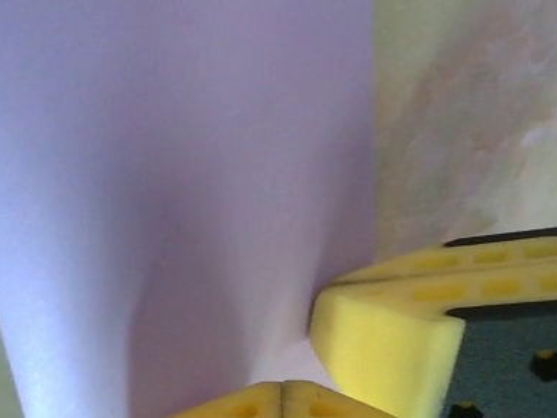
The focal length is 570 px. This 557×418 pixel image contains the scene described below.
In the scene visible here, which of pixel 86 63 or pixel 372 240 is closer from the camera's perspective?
pixel 86 63

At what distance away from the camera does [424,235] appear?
0.162 metres

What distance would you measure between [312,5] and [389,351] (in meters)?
0.069

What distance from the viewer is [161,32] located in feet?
0.297

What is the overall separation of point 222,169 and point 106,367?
0.134ft

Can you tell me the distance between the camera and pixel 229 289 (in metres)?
0.115

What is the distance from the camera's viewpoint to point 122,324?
0.326ft

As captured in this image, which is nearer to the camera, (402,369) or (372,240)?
(402,369)

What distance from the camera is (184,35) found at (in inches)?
3.69

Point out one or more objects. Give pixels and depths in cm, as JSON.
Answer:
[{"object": "paper", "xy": [145, 112], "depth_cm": 9.2}]

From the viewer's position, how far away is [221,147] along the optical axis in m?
0.105

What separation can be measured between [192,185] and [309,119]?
0.102 ft

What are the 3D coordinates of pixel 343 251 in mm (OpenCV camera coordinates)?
(16, 10, 138)

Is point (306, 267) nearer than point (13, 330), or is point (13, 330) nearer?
point (13, 330)

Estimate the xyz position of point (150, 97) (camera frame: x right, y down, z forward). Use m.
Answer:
(-0.021, -0.018, 0.092)

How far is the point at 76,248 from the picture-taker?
90 mm

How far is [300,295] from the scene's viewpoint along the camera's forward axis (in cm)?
13.1
